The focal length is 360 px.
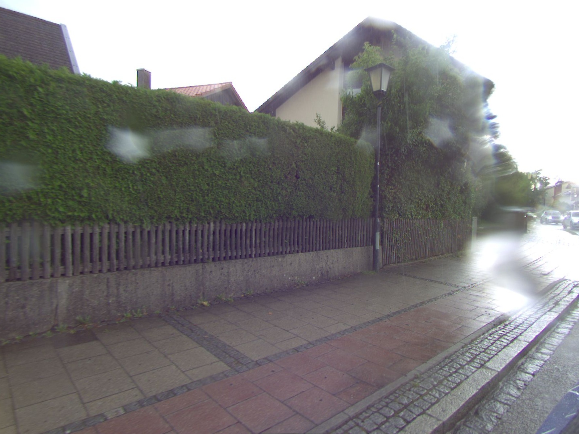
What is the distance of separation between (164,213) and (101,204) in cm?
72

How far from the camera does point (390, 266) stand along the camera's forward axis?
7910 millimetres

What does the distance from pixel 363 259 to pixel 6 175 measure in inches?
230

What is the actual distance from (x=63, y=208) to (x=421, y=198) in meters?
8.14

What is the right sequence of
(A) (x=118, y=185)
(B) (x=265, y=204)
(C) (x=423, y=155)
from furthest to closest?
(C) (x=423, y=155) → (B) (x=265, y=204) → (A) (x=118, y=185)

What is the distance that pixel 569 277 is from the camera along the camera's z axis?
26.6ft

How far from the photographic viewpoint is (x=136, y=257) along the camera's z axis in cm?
460

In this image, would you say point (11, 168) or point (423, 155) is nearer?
point (11, 168)

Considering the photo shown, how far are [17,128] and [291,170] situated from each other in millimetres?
3534

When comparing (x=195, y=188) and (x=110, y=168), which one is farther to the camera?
(x=195, y=188)

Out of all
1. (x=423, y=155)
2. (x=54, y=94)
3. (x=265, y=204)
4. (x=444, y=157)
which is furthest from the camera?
(x=444, y=157)

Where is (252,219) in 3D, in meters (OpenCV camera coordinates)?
(-0.55, 0.03, 5.40)

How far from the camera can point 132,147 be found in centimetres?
415

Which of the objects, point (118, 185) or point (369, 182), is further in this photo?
point (369, 182)

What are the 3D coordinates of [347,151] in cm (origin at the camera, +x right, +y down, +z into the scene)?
(108, -117, 666)

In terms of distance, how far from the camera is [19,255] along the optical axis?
3.59m

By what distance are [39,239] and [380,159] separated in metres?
6.41

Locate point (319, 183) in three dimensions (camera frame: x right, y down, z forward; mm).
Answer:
(517, -548, 6189)

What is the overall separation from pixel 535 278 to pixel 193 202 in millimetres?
7119

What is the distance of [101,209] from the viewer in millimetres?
3973

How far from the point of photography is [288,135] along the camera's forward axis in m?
5.76

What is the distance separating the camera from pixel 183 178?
4572 mm

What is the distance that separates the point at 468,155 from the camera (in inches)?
406
